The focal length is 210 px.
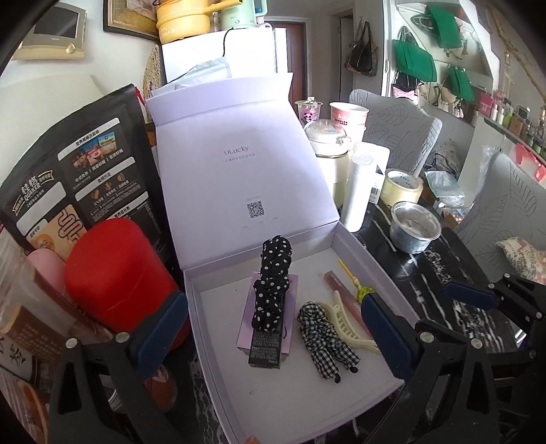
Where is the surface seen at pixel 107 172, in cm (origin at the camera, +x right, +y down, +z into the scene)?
(-18.8, -6.7, 17.7)

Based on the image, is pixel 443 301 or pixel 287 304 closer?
pixel 287 304

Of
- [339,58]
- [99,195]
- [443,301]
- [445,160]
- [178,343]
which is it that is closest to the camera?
[99,195]

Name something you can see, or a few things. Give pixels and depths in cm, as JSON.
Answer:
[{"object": "red canister", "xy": [116, 277], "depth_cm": 12.9}, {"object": "open lilac cardboard box", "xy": [212, 328], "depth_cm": 23.4}, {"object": "black polka-dot headband", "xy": [273, 280], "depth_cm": 17.2}]

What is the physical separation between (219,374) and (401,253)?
32.5cm

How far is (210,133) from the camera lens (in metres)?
0.269

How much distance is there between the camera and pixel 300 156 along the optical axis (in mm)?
287

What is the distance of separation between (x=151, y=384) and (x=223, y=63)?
53.7cm

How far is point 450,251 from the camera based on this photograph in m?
0.296

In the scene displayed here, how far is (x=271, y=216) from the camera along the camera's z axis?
265mm

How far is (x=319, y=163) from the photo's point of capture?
0.954ft

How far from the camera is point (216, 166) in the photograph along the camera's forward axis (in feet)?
0.859

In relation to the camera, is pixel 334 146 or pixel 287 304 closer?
pixel 287 304

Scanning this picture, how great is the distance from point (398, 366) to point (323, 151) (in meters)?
0.295

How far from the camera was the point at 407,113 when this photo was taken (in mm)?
484

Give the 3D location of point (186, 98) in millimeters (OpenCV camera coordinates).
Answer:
(-122, -190, 237)

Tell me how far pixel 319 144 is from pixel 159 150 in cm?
23.5

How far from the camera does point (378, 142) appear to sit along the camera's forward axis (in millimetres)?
605
